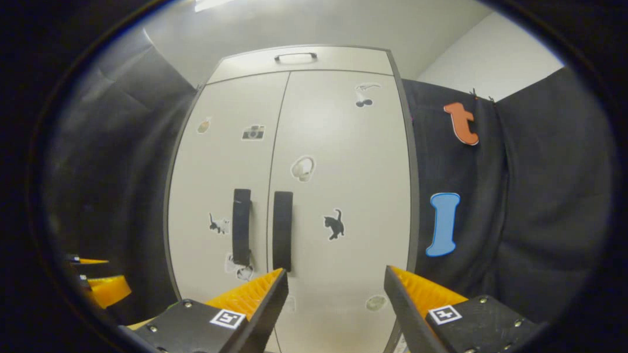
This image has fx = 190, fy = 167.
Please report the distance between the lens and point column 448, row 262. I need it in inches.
The camera is 25.4 inches from point column 448, row 262.
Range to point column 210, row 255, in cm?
The depth is 33.1 centimetres.
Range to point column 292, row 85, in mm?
It's roughly 402 millimetres from the lens.
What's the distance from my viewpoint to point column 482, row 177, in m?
Its depth is about 0.646 metres.
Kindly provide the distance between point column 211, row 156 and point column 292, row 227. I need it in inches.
Roughly 10.0 inches in a straight line.
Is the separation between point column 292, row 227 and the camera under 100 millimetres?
No.
